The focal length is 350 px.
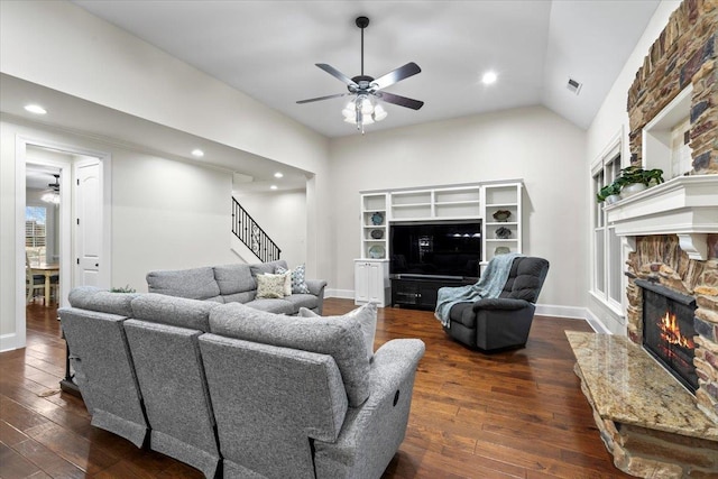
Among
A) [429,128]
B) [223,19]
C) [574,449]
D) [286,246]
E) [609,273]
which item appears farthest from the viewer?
[286,246]

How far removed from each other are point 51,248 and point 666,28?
1183 cm

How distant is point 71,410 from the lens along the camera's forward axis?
8.41 ft

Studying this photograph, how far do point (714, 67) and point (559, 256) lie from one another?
13.4 feet

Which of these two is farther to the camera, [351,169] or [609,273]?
[351,169]

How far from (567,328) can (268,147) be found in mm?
5130

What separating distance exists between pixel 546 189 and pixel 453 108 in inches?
78.3

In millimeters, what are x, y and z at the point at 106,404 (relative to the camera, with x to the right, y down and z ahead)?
(-1601, 1044, 2207)

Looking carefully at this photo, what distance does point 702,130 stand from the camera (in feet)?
6.17

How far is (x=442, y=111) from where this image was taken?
5.93 meters

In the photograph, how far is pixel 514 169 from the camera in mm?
5781

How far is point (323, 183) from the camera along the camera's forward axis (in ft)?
23.5

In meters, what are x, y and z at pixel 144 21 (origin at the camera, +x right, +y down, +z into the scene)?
(-2.12, -2.15, 3.45)

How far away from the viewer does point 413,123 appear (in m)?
6.55

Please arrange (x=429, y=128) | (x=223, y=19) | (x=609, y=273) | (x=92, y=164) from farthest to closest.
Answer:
(x=429, y=128), (x=92, y=164), (x=609, y=273), (x=223, y=19)

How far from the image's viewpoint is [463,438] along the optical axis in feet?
7.20

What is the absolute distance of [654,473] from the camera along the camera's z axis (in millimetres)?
1794

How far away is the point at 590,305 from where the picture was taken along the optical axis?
5016 millimetres

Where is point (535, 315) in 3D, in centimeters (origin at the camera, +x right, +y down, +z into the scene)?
(280, 121, 553)

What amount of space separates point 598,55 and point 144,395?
15.4 feet

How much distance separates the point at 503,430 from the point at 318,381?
162 cm

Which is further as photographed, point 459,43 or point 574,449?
point 459,43
